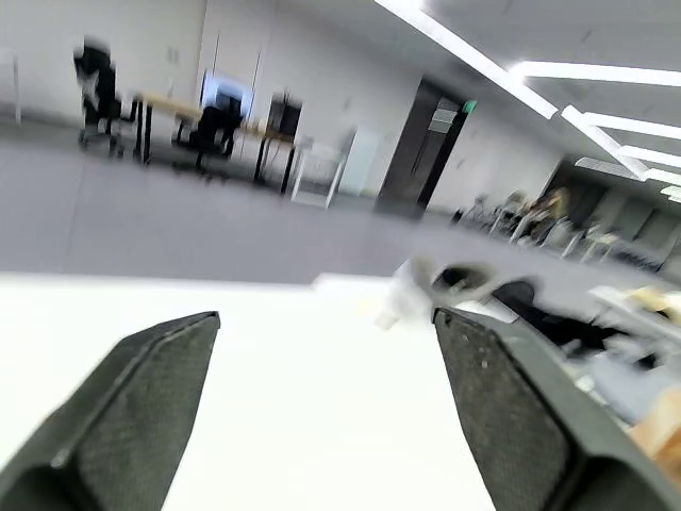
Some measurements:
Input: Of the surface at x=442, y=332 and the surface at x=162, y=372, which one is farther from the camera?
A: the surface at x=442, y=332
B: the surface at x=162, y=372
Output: A
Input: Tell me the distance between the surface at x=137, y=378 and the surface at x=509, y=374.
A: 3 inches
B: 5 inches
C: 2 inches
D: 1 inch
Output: A
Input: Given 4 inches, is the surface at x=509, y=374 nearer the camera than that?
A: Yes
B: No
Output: A
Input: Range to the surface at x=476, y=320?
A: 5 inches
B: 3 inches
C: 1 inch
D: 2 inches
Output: B
